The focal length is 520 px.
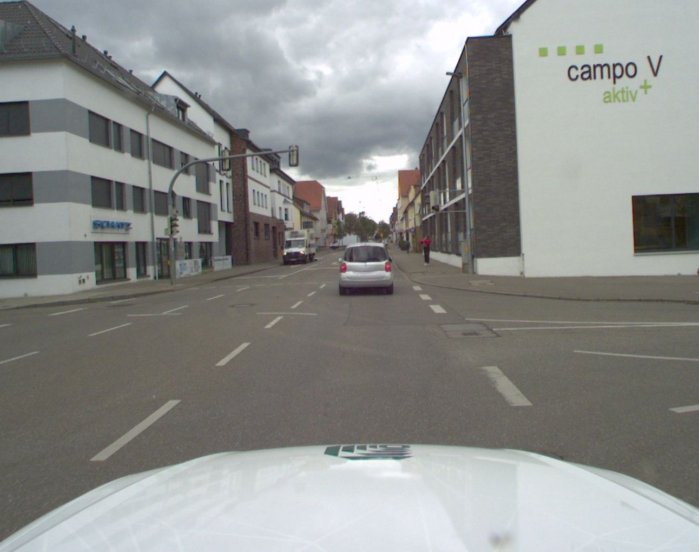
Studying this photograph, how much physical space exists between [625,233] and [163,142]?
24.0 metres

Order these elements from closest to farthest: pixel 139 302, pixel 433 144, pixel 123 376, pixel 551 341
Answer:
pixel 123 376 → pixel 551 341 → pixel 139 302 → pixel 433 144

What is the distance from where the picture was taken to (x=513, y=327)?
9.03 metres

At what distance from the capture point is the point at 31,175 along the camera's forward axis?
20.5 metres

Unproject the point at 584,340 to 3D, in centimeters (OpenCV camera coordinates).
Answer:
(344, 91, 765)

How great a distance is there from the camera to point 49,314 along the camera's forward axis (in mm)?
14569

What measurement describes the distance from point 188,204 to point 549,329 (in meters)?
29.0

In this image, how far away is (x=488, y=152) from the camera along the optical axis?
20.6m

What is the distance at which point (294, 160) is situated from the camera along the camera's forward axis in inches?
927

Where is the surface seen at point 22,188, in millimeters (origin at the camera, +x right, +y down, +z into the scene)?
(-12828, -3420, 20767)

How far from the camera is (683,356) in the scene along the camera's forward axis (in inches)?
254

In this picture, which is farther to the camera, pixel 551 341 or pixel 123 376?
pixel 551 341

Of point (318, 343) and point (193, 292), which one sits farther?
point (193, 292)

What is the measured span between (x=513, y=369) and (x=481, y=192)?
15599 millimetres

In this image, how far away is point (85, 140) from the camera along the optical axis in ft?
71.8

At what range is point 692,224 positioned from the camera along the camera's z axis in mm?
21805

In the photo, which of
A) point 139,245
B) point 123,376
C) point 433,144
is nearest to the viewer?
point 123,376

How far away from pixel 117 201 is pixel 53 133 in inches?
184

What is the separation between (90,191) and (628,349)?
21.6 meters

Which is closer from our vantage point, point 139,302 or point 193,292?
point 139,302

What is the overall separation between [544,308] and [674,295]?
4607 mm

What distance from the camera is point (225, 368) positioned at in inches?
262

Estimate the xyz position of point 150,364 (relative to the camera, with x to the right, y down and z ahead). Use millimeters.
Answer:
(-2588, 1127, 6991)
